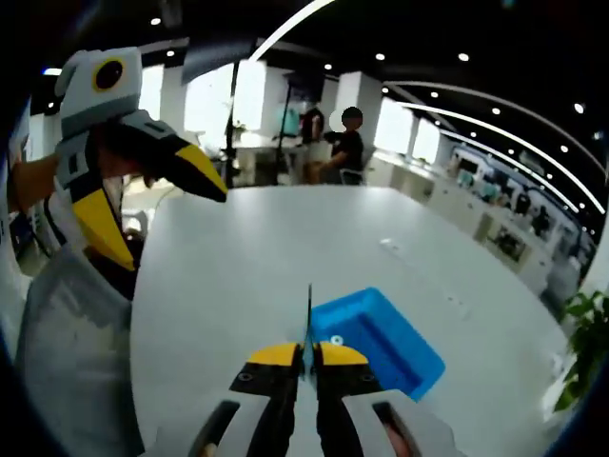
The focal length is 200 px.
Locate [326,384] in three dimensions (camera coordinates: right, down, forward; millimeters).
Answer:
(7, 53, 62)

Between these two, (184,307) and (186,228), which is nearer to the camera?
(184,307)

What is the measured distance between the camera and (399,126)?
3.967 metres

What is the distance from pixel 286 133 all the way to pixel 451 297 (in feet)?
5.848

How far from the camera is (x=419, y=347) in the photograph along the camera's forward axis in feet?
0.715

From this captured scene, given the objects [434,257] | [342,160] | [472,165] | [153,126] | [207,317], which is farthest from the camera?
[472,165]

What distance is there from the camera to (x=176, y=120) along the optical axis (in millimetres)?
2544

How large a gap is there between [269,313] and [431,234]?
0.632 m

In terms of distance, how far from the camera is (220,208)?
556mm

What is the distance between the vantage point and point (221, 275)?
0.336m

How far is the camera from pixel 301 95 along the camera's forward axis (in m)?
1.433

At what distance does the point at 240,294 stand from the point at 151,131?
0.270 meters

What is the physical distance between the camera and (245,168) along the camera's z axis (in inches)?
101.66

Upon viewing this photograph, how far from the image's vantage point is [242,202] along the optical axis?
610 mm

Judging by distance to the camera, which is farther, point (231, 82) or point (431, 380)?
point (231, 82)

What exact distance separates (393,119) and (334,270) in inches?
196.04

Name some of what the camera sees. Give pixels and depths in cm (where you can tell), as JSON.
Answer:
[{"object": "small washer", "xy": [335, 339]}, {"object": "tweezers", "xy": [309, 308]}, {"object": "container", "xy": [381, 347], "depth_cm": 25.7}]

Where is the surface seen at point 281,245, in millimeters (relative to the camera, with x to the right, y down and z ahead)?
(-58, 5, 446)
